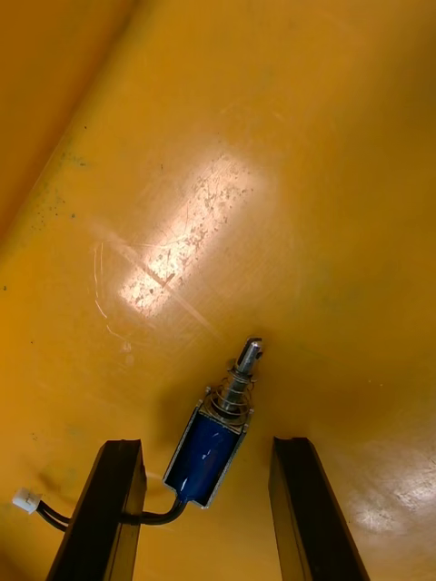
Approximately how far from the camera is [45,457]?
13.3 cm

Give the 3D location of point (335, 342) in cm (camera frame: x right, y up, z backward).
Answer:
(3.3, -1.6, -9.4)

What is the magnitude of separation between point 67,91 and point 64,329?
0.070 metres

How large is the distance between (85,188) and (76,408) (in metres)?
0.074

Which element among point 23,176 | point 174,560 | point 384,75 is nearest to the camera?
point 384,75

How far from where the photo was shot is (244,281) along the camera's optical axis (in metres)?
0.097

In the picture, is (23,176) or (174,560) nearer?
(23,176)

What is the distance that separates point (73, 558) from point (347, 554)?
0.052 meters

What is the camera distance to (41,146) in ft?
0.321

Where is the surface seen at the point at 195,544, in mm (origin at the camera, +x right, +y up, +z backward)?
(-5, -91, -123)

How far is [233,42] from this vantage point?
0.084 meters

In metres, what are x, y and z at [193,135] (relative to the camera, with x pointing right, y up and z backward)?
(-0.004, 0.037, -0.091)

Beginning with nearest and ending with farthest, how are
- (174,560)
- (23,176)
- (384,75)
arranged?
(384,75)
(23,176)
(174,560)

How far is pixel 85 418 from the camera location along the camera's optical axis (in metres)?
0.123

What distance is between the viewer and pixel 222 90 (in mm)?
87

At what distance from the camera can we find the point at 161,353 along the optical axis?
0.357ft

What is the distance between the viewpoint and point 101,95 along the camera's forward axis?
0.311ft

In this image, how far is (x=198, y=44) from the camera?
86 mm

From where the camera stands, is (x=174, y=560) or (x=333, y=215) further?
(x=174, y=560)

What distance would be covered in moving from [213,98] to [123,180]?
0.106 feet

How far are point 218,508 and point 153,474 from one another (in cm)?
2.4

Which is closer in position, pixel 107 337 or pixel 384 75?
pixel 384 75

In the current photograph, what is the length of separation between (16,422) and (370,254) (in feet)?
0.442
